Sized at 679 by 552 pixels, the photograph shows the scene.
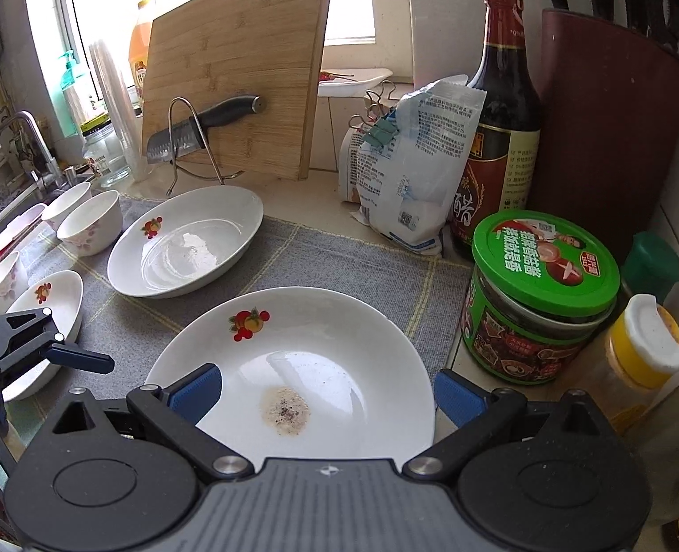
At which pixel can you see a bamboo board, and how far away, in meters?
[234,77], 0.313 meters

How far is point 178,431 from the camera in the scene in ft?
0.201

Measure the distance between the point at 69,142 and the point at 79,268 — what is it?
78.6 cm

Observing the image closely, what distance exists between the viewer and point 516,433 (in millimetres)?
74

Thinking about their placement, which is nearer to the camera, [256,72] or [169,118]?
[256,72]

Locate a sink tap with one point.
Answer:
(41, 142)

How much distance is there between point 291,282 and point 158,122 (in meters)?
0.365

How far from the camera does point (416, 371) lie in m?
0.161

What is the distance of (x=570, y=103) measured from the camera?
0.165 meters

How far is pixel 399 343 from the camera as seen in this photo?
176 millimetres

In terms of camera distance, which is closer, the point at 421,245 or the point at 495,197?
the point at 495,197

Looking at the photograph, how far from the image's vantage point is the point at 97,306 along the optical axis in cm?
28.7

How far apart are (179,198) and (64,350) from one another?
0.248m

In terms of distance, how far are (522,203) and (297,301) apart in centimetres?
19.3

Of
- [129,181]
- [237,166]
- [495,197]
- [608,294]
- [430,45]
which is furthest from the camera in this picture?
[129,181]

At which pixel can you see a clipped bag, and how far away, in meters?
(420,174), 0.250 meters

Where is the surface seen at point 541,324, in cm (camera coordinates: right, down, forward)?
(10.7, 2.4, 14.9)

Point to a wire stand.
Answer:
[193, 130]

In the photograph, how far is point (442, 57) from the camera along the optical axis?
0.888 ft

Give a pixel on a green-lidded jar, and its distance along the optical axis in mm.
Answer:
(539, 298), 143 mm

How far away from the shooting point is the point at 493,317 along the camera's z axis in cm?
17.6

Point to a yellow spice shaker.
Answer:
[641,342]

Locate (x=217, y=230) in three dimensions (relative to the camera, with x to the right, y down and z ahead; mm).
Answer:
(-133, -50, 343)
